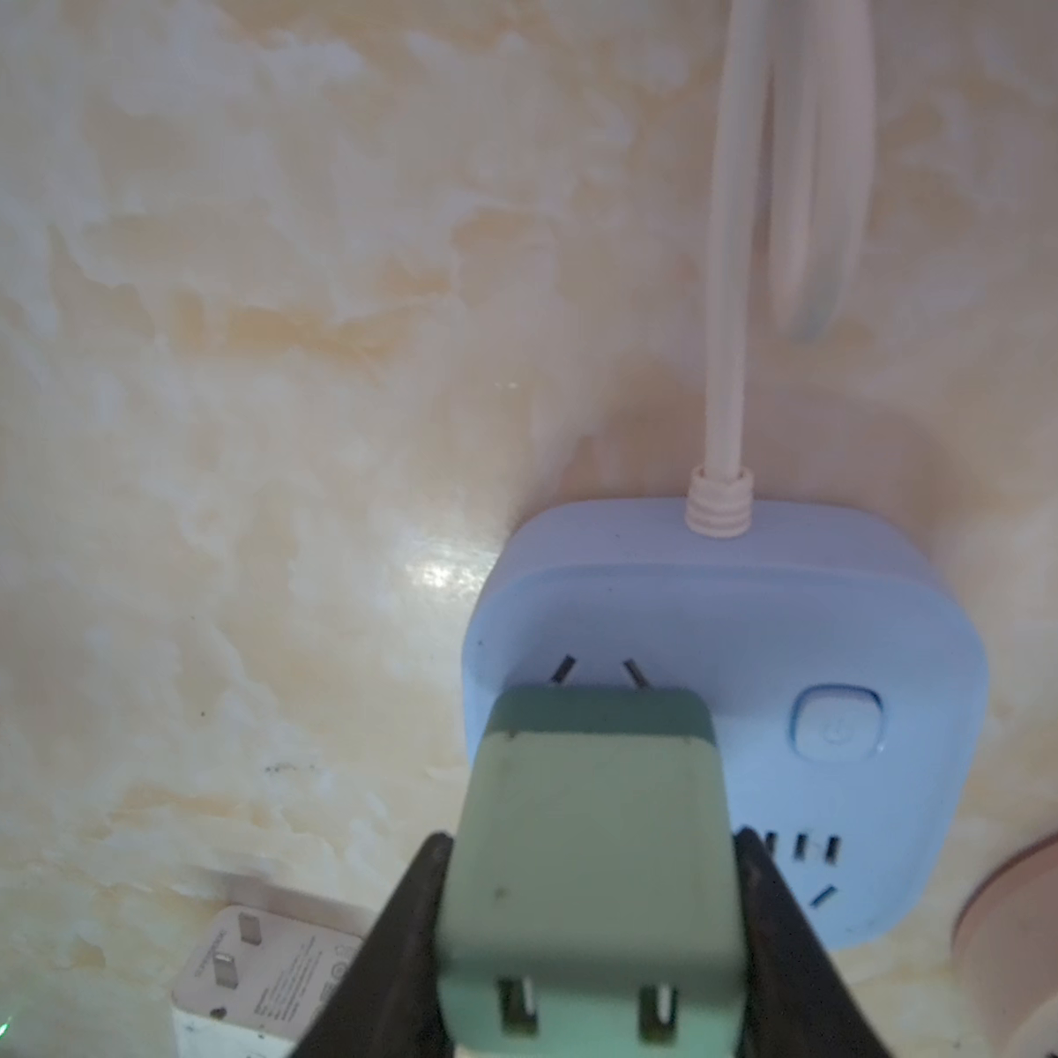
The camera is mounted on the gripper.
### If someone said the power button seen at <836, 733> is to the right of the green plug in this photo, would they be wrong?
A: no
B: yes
A

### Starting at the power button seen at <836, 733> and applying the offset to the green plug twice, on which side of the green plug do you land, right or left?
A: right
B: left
B

